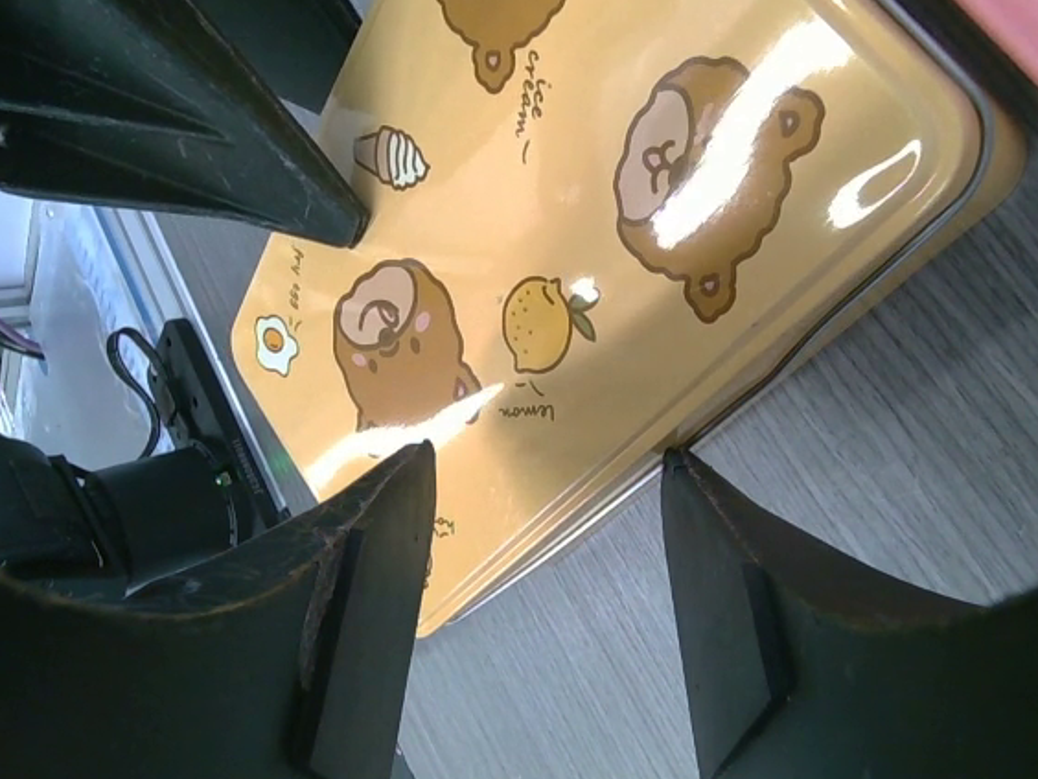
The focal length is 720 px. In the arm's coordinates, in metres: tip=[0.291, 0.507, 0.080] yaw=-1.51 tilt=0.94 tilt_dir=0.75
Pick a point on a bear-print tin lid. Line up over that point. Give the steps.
Bear-print tin lid: pixel (630, 153)
Spot straight below the gripper: (552, 458)
Offset right in the image ≈ 0.020 m
Offset up in the image ≈ 0.060 m
Image right, in the arm's axes = (cos(yaw), sin(yaw)) = (cos(-1.51), sin(-1.51)) = (0.061, -0.998)
Image up, in the arm's axes = (-sin(yaw), cos(yaw)) = (0.998, 0.061)
Move = offset right · image right + offset up · image up = 0.020 · (0.061, -0.998) + 0.060 · (0.998, 0.061) = (0.061, -0.016) m
New position = tip + move = (0.291, 0.507) + (0.061, -0.016) = (0.352, 0.491) m
Distance to move = √(0.061² + (-0.016)²) = 0.063 m
Lined up to begin with (within 0.02 m)? 0.063 ≥ 0.02, so no
